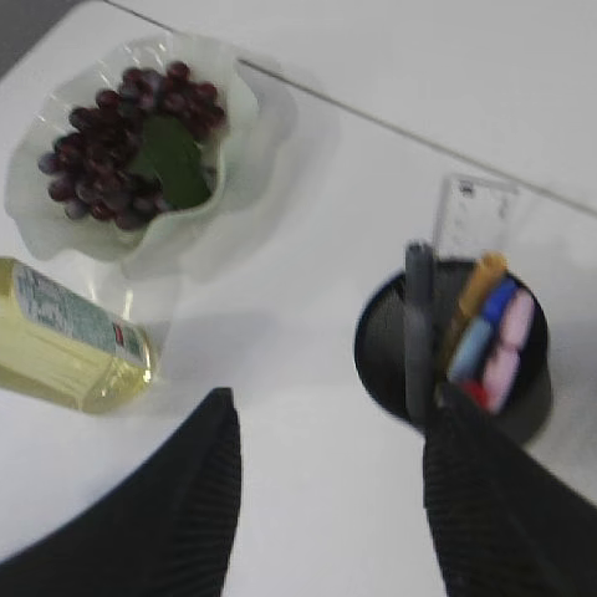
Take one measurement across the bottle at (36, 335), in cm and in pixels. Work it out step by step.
Actual span ≈ 6.8 cm
Edges: (20, 392), (52, 281)
Apparent span = √((52 - 20)² + (392 - 281)²) = 116 px
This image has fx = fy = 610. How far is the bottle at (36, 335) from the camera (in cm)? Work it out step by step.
Depth = focal length · actual span / apparent span = 610 · 6.8 / 116 = 35.8 cm
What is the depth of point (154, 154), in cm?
43.8
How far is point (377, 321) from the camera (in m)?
0.29
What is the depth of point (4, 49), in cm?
98.5
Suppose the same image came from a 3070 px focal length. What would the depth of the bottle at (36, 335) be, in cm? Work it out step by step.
Depth = focal length · actual span / apparent span = 3070 · 6.8 / 116 = 180.0 cm
